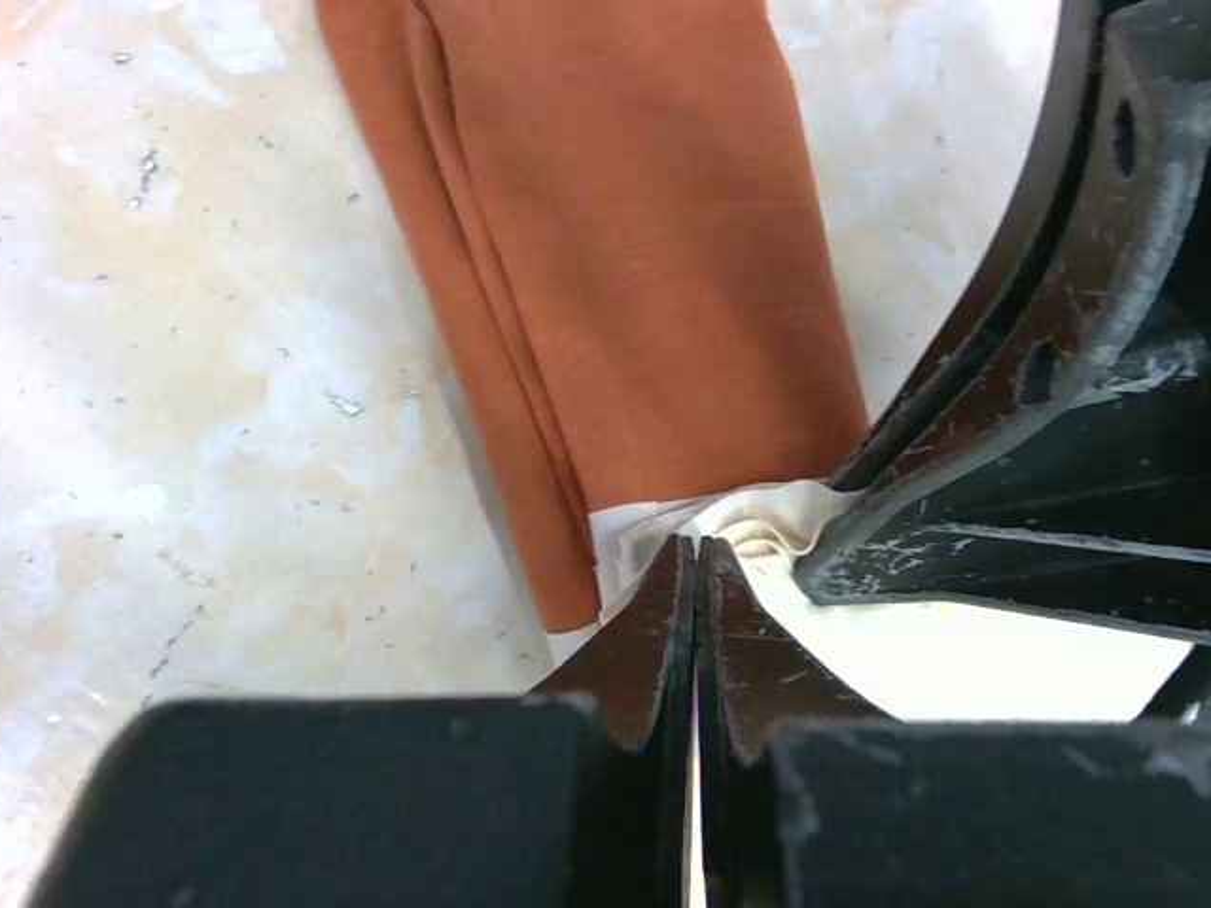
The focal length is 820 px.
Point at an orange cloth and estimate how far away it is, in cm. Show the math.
Position in the image: (585, 137)
Opposite edges: (436, 318), (812, 179)
Span in the image = sqrt((812 - 436)**2 + (318 - 179)**2) = 401 px
Real span ~ 8.4 cm
Distance from the camera = focal length * real span / span in the image = 820 * 8.4 / 401 = 17.2 cm
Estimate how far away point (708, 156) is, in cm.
17.1
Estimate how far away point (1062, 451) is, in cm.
12.5
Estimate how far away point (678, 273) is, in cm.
16.8
